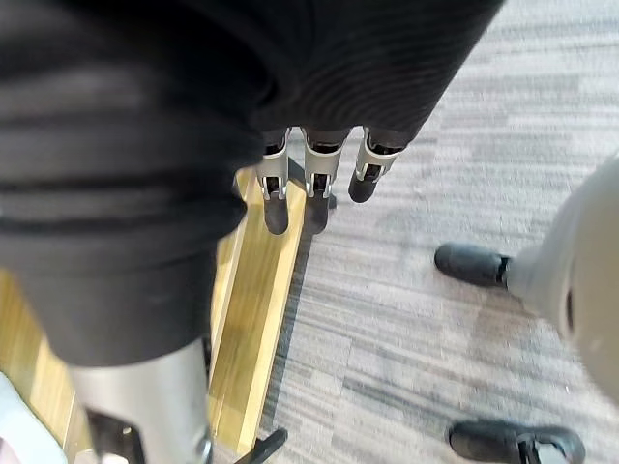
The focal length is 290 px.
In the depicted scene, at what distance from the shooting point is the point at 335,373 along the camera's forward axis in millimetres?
596

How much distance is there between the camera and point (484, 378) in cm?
48.5

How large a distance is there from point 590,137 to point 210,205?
0.646 metres

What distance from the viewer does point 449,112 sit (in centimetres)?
55.8

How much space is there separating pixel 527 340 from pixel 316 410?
40.7 centimetres

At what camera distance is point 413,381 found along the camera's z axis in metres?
0.531

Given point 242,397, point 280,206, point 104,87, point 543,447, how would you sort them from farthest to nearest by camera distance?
point 242,397 → point 543,447 → point 280,206 → point 104,87

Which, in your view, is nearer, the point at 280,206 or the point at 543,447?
the point at 280,206

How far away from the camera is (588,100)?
0.462 metres

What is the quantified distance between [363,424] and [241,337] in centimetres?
28.9

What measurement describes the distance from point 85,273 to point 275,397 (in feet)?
2.295

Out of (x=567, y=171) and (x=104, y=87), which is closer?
(x=104, y=87)

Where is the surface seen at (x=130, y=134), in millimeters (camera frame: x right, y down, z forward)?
(-22, -14, 38)

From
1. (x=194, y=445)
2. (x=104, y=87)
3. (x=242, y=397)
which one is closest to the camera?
(x=104, y=87)

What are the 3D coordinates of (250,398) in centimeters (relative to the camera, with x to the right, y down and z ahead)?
(-9.9, 30.3, 56.1)

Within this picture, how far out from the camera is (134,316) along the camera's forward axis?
0.048 m

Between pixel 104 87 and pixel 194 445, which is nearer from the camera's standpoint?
pixel 104 87

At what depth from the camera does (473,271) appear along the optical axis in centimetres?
48.8

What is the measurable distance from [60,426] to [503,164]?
2.282 feet

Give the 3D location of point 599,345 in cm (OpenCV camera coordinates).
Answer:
(18.8, 6.5, 17.9)

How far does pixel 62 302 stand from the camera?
44 millimetres

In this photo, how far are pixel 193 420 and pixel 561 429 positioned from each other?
2.005ft

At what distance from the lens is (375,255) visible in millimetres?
591
